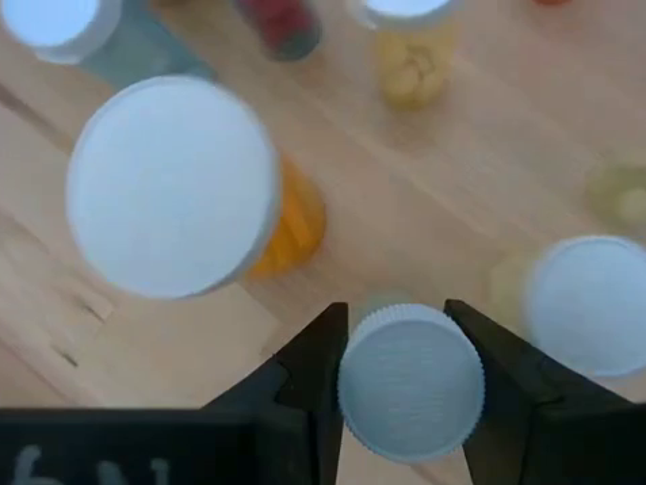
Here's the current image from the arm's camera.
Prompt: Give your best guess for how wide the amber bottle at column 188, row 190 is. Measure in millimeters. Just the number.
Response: 44

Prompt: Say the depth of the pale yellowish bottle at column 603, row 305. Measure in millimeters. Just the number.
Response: 78

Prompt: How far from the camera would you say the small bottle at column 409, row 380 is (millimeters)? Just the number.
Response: 77

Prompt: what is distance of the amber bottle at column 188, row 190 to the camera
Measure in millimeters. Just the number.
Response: 87

